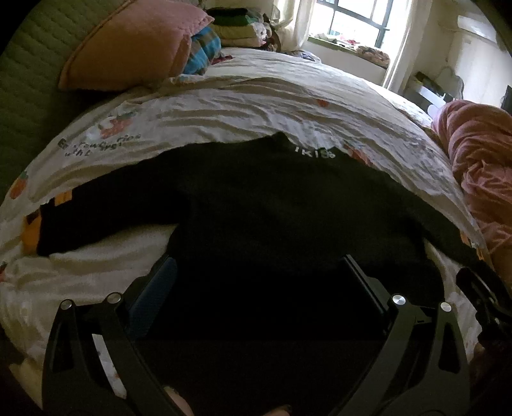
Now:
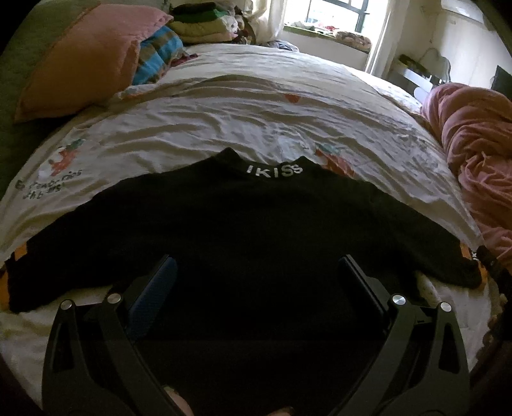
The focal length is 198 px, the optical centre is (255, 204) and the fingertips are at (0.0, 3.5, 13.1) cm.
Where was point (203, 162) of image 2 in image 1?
[258, 139]
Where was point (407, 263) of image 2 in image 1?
[418, 229]
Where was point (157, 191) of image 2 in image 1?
[224, 154]
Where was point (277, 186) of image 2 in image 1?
[317, 163]
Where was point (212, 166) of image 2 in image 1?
[268, 142]
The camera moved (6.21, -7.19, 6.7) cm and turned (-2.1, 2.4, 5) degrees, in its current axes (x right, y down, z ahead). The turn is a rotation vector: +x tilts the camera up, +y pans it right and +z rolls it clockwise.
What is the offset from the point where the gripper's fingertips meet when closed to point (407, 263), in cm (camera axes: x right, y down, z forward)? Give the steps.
Same point in image 1: (418, 229)
Lens distortion: too large to triangulate
Depth by eye ≈ 21.8 cm
Right of the camera ≈ 22.5 cm
Down from the camera ≈ 8.8 cm
Offset = (right, down, depth) − fingertips = (22.5, 8.8, 21.8) − (0.0, 3.5, 13.1) = (22.5, 5.3, 8.7) cm
Between the fingers? no
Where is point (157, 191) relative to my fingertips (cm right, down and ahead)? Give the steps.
Same point in image 1: (224, 154)
Lens distortion: too large to triangulate
Depth by eye ≈ 25.2 cm
Right of the camera ≈ -13.7 cm
Down from the camera ≈ -1.8 cm
Offset = (right, down, depth) − fingertips = (-13.7, -1.8, 25.2) − (0.0, 3.5, 13.1) = (-13.7, -5.3, 12.1) cm
Between the fingers? no
